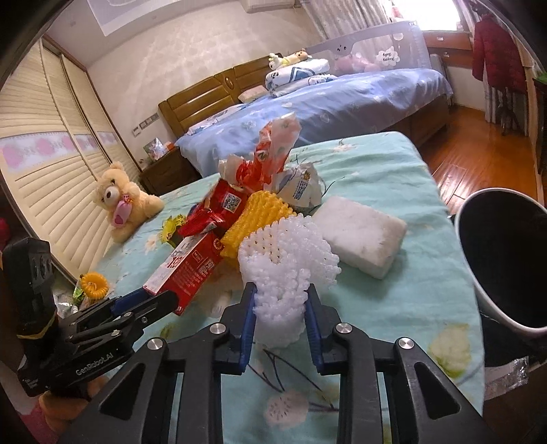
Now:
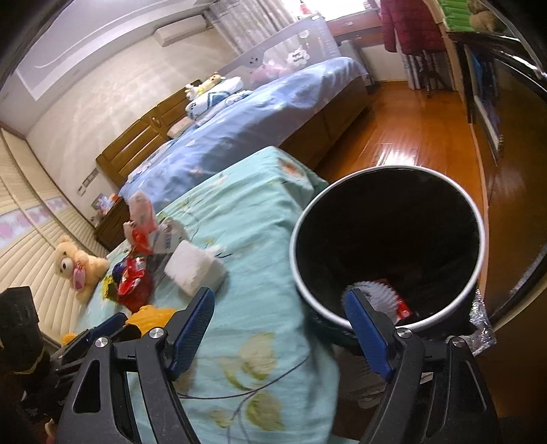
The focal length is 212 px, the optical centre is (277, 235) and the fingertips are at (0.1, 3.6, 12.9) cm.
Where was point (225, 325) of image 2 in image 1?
[411, 312]
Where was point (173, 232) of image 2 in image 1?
[310, 182]
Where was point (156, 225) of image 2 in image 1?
[283, 167]
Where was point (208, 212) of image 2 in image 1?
[338, 175]
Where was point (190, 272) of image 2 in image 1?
[370, 235]
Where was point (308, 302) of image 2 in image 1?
[484, 298]
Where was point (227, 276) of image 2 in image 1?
[399, 253]
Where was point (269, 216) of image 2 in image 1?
[435, 201]
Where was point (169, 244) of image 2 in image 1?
[300, 195]
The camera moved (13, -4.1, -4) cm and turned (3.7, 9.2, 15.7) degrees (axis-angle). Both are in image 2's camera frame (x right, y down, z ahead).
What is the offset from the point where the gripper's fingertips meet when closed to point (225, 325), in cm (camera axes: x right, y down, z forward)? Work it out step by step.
Same point in image 1: (411, 312)
Lens distortion: too large to triangulate
Depth by eye ≈ 17.3 cm
Right of the camera ≈ -4.7 cm
Down from the camera ≈ 8.0 cm
Offset = (right, down, depth) − fingertips = (-4.7, 8.0, 17.3) − (0.1, 3.6, 12.9) = (-4.8, 4.4, 4.4) cm
Between the fingers? no
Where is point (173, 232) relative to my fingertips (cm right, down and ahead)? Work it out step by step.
Same point in image 1: (310, 182)
Lens distortion: too large to triangulate
Depth by eye ≈ 26.8 cm
Right of the camera ≈ -14.5 cm
Down from the camera ≈ -0.4 cm
Offset = (right, down, depth) − fingertips = (-14.5, -0.4, 26.8) − (0.1, 3.6, 12.9) = (-14.6, -4.0, 13.9) cm
Between the fingers? no
